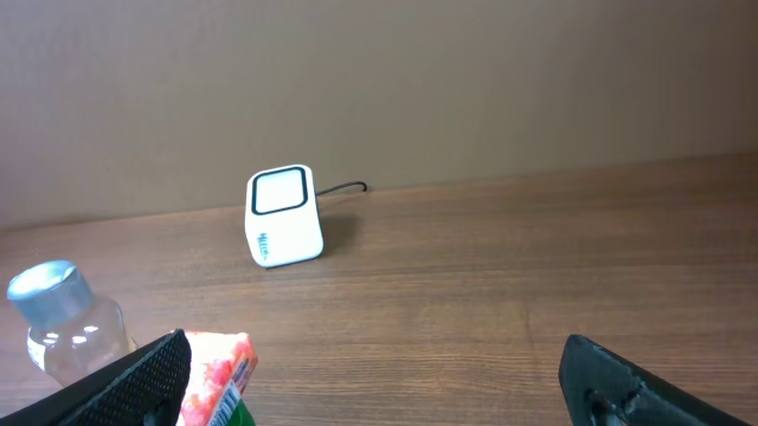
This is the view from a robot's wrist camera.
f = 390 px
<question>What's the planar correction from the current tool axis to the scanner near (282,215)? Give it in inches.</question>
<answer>It's 4.5 inches left and 4.9 inches down.</answer>
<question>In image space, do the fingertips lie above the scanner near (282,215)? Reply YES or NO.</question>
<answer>NO.</answer>
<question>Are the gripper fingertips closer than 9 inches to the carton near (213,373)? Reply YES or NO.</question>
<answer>YES</answer>
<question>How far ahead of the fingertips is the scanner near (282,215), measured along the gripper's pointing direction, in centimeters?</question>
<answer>Around 34.7 centimeters forward.</answer>
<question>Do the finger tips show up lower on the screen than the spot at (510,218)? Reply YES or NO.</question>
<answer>YES.</answer>
